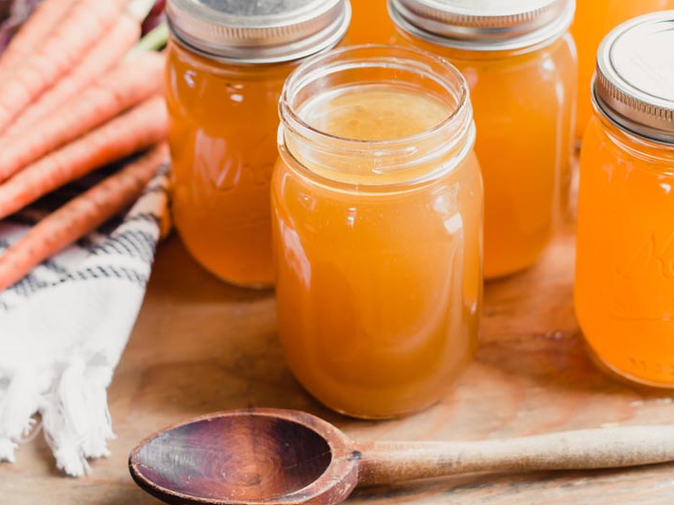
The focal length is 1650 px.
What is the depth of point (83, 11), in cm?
78.8
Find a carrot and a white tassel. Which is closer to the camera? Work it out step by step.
Carrot: at (24, 78), depth ≈ 77.0 cm
White tassel: at (77, 418), depth ≈ 64.6 cm
Depths: 64.6 < 77.0
Closer to the camera: white tassel
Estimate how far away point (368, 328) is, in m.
0.623
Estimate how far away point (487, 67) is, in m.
0.644
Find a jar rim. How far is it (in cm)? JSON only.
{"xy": [383, 152], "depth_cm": 58.5}
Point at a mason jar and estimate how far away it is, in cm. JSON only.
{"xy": [377, 229], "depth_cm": 60.0}
